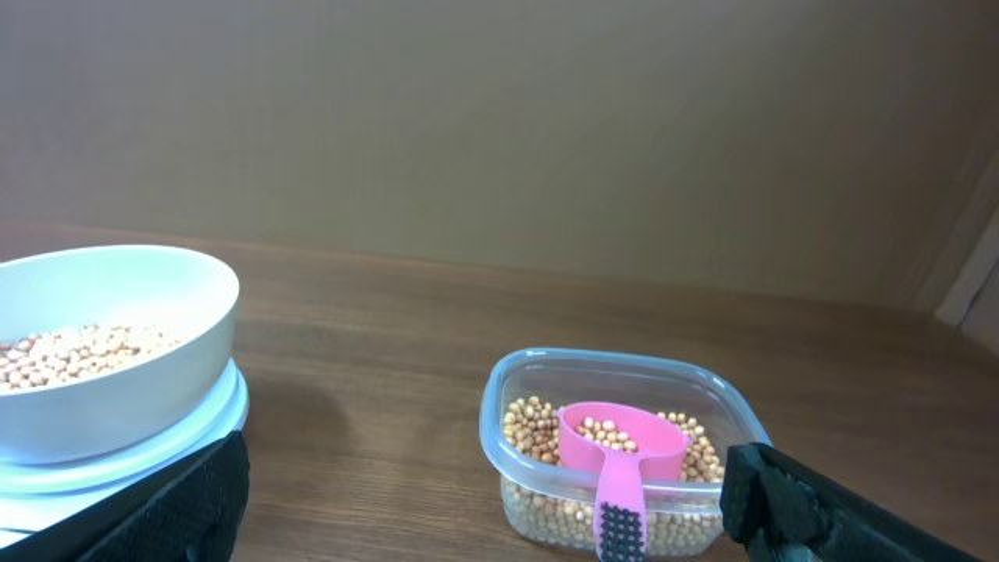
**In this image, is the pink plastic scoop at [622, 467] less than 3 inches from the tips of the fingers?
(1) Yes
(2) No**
2

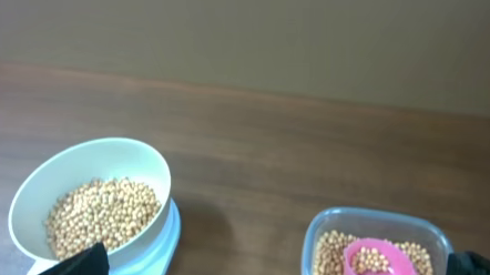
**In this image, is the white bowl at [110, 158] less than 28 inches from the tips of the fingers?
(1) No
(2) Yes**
2

